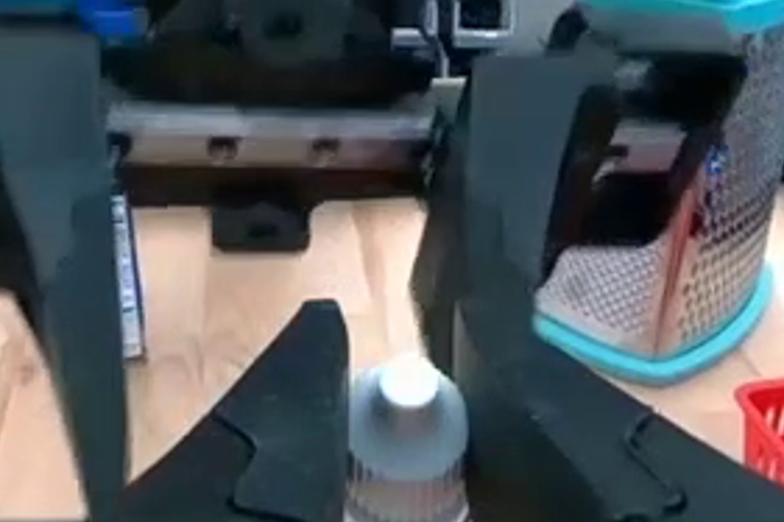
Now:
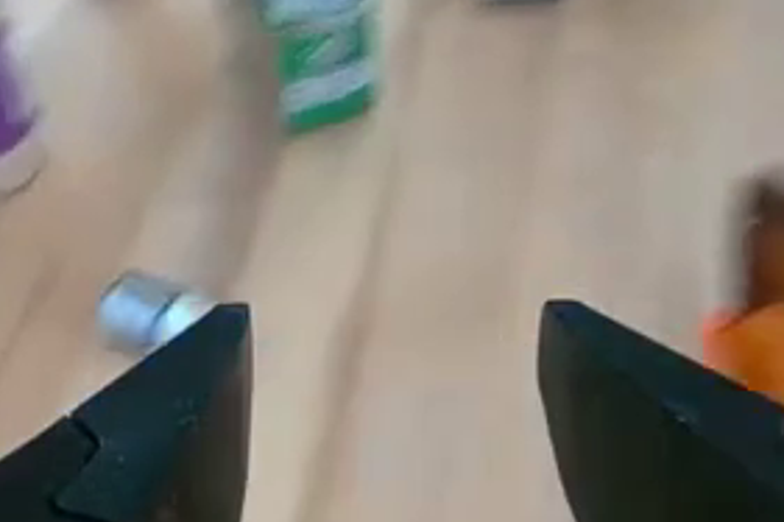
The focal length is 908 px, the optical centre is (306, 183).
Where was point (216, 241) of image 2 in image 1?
out of view
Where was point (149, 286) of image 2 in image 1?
out of view
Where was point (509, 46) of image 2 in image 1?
hidden
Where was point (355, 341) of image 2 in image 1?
out of view
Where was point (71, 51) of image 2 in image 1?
out of view
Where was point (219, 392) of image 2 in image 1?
on the gripper
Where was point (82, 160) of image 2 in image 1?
out of view
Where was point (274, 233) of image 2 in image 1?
out of view
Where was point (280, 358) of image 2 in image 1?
out of view
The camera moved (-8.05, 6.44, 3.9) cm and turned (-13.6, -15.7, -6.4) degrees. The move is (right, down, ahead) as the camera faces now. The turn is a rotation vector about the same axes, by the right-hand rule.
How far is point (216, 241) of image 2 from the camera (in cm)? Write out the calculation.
Match in image 1: out of view, so can't triangulate
Depth ≈ 33.9 cm
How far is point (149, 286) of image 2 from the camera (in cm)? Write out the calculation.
Match in image 1: out of view, so can't triangulate
Depth ≈ 30.3 cm
